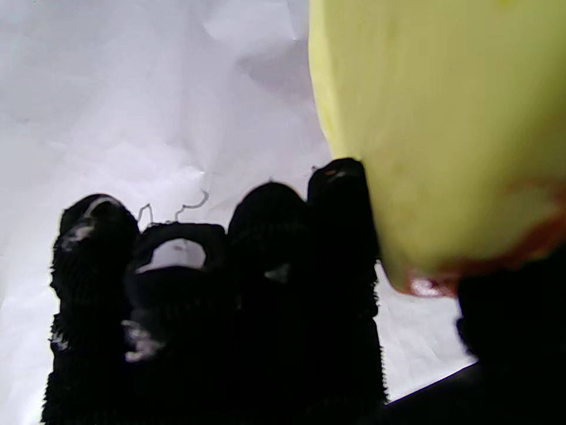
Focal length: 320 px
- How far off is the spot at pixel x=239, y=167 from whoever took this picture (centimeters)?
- 66.5 cm.
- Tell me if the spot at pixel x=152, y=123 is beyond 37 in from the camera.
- No.
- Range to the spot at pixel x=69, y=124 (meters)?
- The camera is 0.503 m from the spot at pixel x=69, y=124.
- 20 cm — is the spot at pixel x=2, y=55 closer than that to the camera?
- No.
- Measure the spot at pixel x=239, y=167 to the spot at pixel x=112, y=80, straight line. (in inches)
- Just about 11.0 in.
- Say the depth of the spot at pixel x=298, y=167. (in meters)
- Somewhere near 0.662 m.
